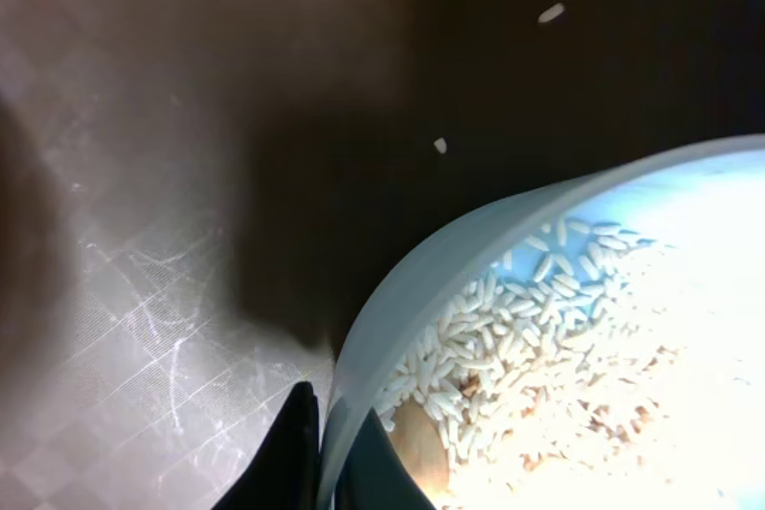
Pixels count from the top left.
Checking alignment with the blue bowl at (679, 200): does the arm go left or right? Easy: right.
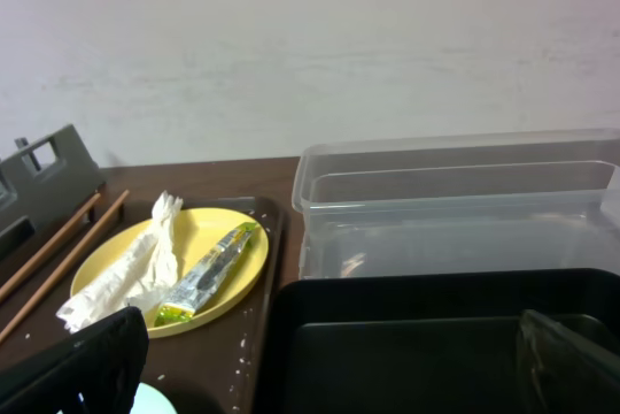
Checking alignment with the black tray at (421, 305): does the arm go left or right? Easy: right.
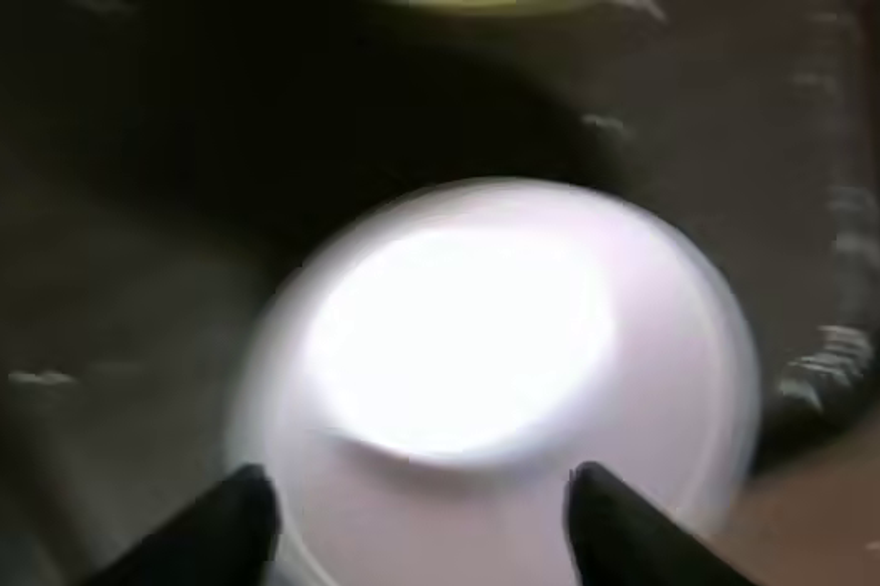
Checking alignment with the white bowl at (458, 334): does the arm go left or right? Easy: right.
